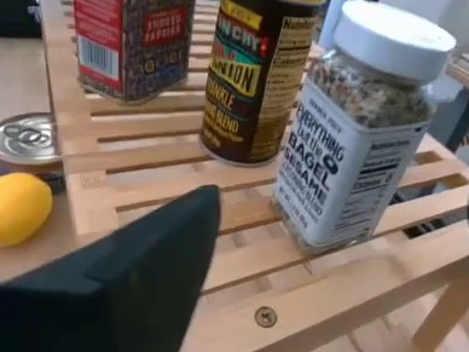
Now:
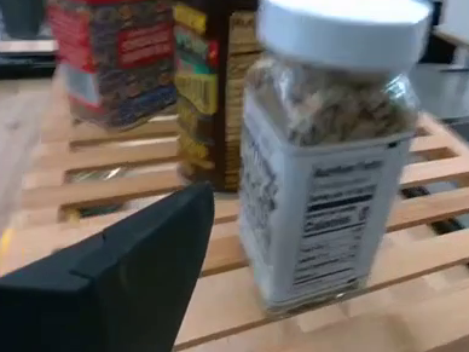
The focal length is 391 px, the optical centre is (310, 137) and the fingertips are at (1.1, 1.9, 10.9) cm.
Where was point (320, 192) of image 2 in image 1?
[371, 161]
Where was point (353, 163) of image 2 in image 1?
[393, 141]
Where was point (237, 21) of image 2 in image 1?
[286, 23]
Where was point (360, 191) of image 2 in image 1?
[391, 161]
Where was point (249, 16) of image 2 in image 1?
[295, 19]
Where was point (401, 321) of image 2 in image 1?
[398, 259]
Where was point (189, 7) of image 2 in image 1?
[246, 7]
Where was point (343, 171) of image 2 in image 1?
[387, 146]
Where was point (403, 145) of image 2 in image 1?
[423, 130]
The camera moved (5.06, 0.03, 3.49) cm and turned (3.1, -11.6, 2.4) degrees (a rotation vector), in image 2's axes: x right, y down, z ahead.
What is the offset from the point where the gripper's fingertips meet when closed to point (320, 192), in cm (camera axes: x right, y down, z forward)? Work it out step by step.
In image 1: (371, 161)
Lens distortion: small
Corrected for the turn = (371, 161) rotated by (-3.1, 11.6, -2.4) degrees = (458, 180)
Parallax in x = 458 − 320 = 138 px
Pixels from centre = 458 − 310 = 148 px
Depth = (focal length × move right − pixels from centre × move ahead) / parallax = (391 × 5.06 − 148 × 3.49) / 138 = (1978.46 − 516.52) / 138 = 1461.94 / 138 = 10.6 cm
Right of the camera = (x − centre x) × depth / focal length = (320 − 310) × 10.6 / 391 = 0.3 cm
Down from the camera = (y − centre y) × depth / focal length = (192 − 137) × 10.6 / 391 = 1.5 cm
From the fingertips = (right, down, depth) − fingertips = (0.3, 1.5, 10.6) − (1.1, 1.9, 10.9) = (-0.8, -0.4, -0.3) cm
If I closed now, would that point be between the fingertips? yes
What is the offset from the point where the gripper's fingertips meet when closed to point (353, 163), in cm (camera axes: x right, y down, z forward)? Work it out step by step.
In image 1: (393, 141)
Lens distortion: small
Corrected for the turn = (393, 141) rotated by (-3.1, 11.6, -2.4) degrees = (482, 158)
Parallax in x = 482 − 353 = 129 px
Pixels from centre = 482 − 310 = 172 px
Depth = (focal length × move right − pixels from centre × move ahead) / parallax = (391 × 5.06 − 172 × 3.49) / 129 = (1978.46 − 600.28) / 129 = 1378.18 / 129 = 10.7 cm
Right of the camera = (x − centre x) × depth / focal length = (353 − 310) × 10.7 / 391 = 1.2 cm
Down from the camera = (y − centre y) × depth / focal length = (163 − 137) × 10.7 / 391 = 0.7 cm
From the fingertips = (right, down, depth) − fingertips = (1.2, 0.7, 10.7) − (1.1, 1.9, 10.9) = (0.1, -1.2, -0.2) cm
If I closed now, would that point be between the fingertips? maybe
